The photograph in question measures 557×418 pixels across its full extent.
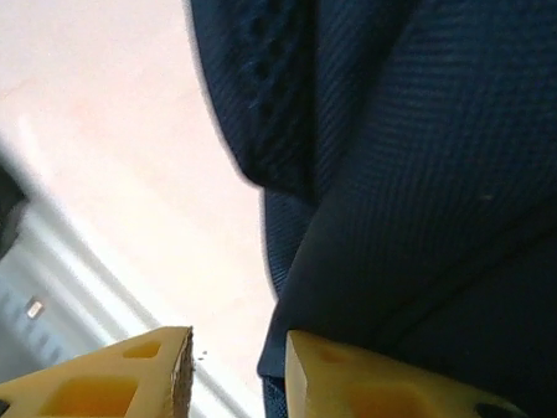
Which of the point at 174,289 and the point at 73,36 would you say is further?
the point at 174,289

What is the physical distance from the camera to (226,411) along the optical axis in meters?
0.210

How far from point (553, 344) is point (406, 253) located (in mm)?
21

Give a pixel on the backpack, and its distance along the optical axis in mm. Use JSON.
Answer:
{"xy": [460, 127], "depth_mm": 57}

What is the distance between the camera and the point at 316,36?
0.070 metres

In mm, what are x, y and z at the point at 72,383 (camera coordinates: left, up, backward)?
(30, -25, -70)

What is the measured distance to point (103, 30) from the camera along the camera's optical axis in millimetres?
144

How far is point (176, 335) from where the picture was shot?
0.281 feet

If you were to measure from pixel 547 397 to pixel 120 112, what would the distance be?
13.7 cm

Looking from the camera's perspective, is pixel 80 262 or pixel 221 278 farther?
pixel 80 262

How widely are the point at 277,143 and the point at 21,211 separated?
0.605 feet

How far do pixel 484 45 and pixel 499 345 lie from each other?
40 mm

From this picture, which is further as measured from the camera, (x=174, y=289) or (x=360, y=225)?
(x=174, y=289)

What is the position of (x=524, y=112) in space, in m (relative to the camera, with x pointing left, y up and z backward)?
(-0.027, 0.011, -0.054)

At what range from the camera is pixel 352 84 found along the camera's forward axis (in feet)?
0.224

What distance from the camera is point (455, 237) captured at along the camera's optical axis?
0.215 ft

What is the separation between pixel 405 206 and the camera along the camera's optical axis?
6.5cm

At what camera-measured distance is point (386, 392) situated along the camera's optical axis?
7.4cm
